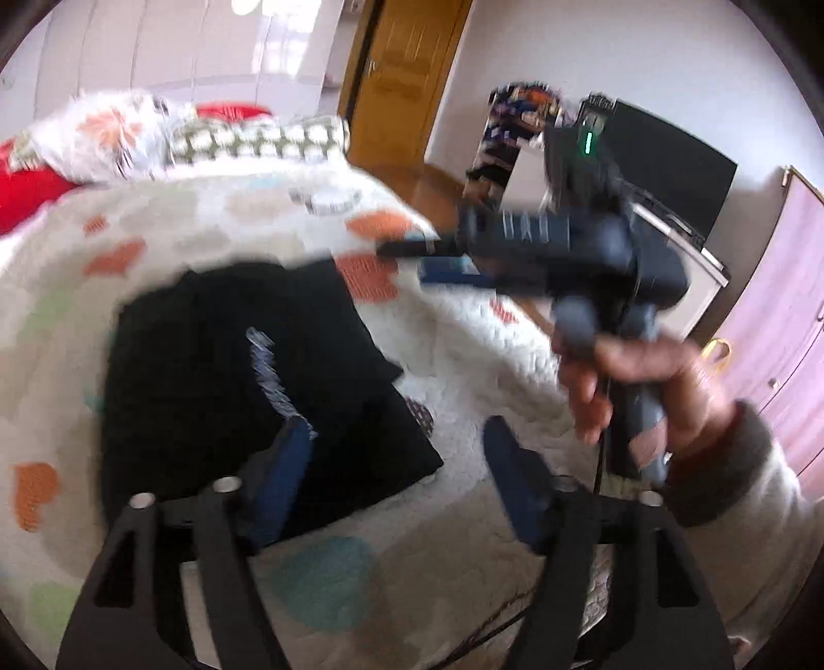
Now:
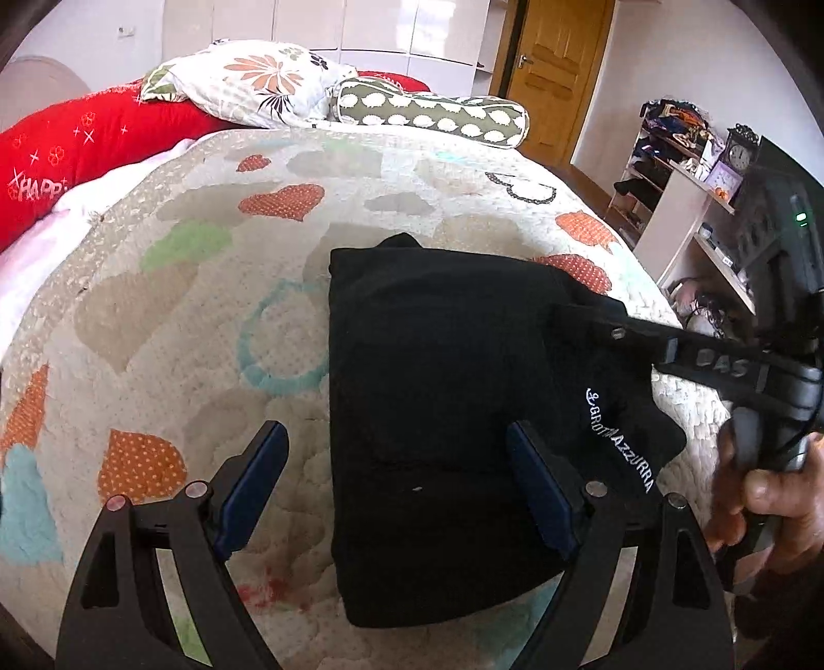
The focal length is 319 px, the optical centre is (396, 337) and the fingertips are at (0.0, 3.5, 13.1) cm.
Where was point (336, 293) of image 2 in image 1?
[123, 336]
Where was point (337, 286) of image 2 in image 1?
[124, 330]
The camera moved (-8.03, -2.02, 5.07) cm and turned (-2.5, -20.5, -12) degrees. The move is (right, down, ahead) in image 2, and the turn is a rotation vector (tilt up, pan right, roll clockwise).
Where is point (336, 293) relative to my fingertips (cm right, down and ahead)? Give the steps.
Match in image 1: (123, 336)
Lens distortion: too large to triangulate
Estimated depth ≈ 18.1 cm
Right of the camera = (x - centre x) × depth / focal length = (336 - 396) × 18.1 / 319 = -3.4 cm
Down from the camera = (y - centre y) × depth / focal length = (293 - 337) × 18.1 / 319 = -2.5 cm
From the fingertips = (right, down, depth) - fingertips = (-3.4, -2.5, 18.1) - (0.0, 3.5, 13.1) = (-3.4, -6.0, 5.0) cm
Is that point where the fingertips would close? no
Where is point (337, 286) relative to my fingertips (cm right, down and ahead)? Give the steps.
Match in image 1: (124, 330)
Lens distortion: too large to triangulate
Estimated depth ≈ 18.5 cm
Right of the camera = (x - centre x) × depth / focal length = (337 - 396) × 18.5 / 319 = -3.4 cm
Down from the camera = (y - centre y) × depth / focal length = (286 - 337) × 18.5 / 319 = -3.0 cm
From the fingertips = (right, down, depth) - fingertips = (-3.4, -3.0, 18.5) - (0.0, 3.5, 13.1) = (-3.4, -6.5, 5.4) cm
Is that point where the fingertips would close? no
